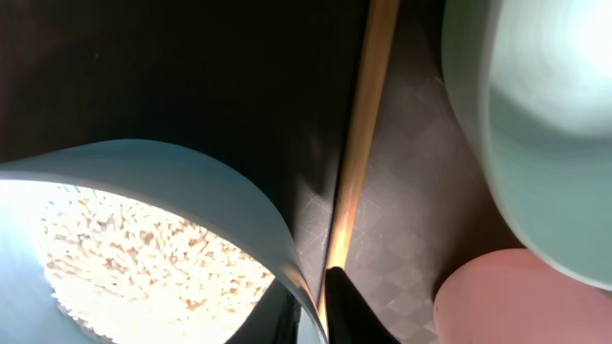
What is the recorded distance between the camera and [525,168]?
0.286ft

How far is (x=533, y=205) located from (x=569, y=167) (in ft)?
0.10

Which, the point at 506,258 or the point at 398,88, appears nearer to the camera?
the point at 398,88

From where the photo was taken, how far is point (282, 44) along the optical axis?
0.09m

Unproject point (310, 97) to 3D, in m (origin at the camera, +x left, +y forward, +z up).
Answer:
(-0.001, 0.095, 0.023)

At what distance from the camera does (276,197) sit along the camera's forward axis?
112 mm

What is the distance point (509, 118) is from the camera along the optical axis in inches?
3.78

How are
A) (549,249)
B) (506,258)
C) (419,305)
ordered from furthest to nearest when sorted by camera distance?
(419,305), (506,258), (549,249)

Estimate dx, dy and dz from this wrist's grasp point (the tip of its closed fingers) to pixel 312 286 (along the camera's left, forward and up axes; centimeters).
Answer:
(-0.2, 3.6, -1.4)

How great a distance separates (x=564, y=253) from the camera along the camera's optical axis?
67 mm

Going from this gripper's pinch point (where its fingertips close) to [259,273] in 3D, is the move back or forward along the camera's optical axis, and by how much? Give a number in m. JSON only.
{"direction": "forward", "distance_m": 0.023}

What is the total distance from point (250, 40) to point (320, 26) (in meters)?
0.02

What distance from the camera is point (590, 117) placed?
9.6cm

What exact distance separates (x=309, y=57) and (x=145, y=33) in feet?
0.15

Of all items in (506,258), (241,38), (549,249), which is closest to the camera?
(549,249)

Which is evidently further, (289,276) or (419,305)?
(419,305)

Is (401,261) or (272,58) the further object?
(401,261)

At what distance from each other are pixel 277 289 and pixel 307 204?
43 mm

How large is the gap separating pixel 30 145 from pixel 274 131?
81mm

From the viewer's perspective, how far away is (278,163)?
0.11 m

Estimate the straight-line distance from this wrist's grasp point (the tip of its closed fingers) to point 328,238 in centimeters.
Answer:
2.8

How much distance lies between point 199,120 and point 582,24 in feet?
0.37

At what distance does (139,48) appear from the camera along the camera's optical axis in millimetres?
88

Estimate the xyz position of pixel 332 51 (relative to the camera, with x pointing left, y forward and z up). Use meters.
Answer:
(-0.007, 0.089, 0.035)

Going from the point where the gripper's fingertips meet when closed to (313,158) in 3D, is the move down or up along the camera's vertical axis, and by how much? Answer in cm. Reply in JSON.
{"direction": "up", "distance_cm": 3.9}

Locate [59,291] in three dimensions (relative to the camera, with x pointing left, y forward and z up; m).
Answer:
(0.095, 0.118, -0.046)

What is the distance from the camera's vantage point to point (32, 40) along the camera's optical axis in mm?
87
